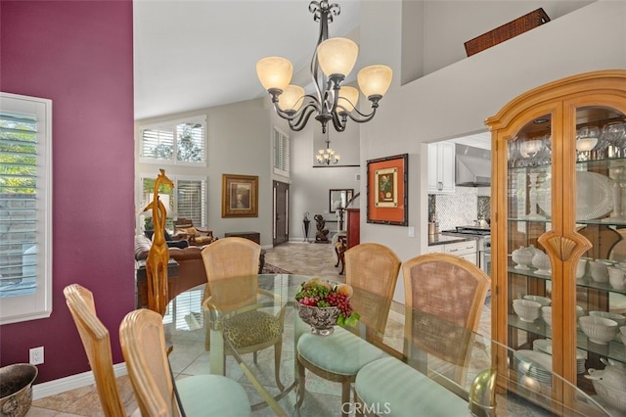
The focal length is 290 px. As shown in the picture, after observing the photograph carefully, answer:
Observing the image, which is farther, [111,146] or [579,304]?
[111,146]

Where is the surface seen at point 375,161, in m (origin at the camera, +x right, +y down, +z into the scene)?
(0.78, -0.60, 3.67)

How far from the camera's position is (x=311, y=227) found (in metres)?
10.9

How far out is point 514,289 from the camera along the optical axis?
2.01 m

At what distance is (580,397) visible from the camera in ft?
3.67

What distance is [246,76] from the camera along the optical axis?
625cm

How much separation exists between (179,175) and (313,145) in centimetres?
472

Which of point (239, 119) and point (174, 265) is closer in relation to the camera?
point (174, 265)

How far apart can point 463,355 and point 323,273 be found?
14.1 ft

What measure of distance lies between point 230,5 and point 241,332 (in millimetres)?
3746

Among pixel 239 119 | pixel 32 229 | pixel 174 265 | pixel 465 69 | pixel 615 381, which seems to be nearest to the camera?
pixel 615 381

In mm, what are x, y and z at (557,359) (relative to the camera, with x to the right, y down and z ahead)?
(1455, 901, 1735)

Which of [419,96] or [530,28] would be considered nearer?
[530,28]

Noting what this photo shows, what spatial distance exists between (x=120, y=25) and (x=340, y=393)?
115 inches

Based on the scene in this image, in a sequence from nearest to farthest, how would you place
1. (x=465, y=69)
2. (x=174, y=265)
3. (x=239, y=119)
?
1. (x=465, y=69)
2. (x=174, y=265)
3. (x=239, y=119)

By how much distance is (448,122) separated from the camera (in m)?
2.81

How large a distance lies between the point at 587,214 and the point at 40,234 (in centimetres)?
342

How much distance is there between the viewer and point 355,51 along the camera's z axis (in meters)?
1.82

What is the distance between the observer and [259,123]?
8.62m

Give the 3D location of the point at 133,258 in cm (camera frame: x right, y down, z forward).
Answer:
(-144, 40, 233)

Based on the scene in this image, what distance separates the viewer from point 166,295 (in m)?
2.83

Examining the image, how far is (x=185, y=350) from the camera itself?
4.94ft

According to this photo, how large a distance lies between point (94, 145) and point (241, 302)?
1584 mm
